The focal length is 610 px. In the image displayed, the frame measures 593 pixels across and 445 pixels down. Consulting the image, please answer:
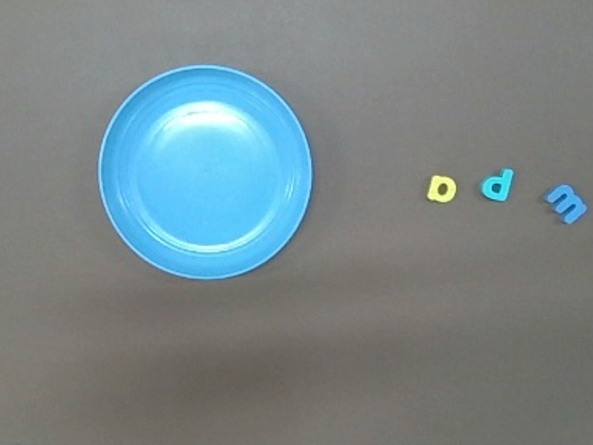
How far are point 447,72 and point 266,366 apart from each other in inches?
13.13

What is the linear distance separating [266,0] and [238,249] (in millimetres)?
233

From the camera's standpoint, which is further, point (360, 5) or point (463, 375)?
point (463, 375)

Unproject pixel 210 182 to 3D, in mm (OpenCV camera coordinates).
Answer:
(-82, -37, 569)

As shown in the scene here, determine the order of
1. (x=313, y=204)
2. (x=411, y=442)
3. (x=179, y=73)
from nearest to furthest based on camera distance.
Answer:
(x=179, y=73) < (x=313, y=204) < (x=411, y=442)

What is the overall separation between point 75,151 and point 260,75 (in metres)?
0.191

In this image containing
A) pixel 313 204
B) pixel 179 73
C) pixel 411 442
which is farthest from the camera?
pixel 411 442

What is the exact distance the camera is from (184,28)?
1.823ft

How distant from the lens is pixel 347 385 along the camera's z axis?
614mm

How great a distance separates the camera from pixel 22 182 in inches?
22.12

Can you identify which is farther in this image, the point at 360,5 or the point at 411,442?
the point at 411,442

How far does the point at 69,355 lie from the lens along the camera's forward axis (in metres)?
0.588

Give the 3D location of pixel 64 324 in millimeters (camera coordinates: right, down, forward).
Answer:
(-232, 102, 583)

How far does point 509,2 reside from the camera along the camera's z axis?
576mm

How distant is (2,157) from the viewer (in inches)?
21.93

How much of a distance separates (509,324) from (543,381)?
0.072m

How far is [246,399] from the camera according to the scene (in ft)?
1.996

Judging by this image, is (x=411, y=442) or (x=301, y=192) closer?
(x=301, y=192)

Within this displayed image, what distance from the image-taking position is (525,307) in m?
0.618

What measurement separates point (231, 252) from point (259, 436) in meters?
0.197

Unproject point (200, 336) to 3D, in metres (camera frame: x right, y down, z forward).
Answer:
(-0.097, 0.115, 0.596)

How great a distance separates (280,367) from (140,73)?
31.8 cm

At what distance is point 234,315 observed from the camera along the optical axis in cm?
59.6
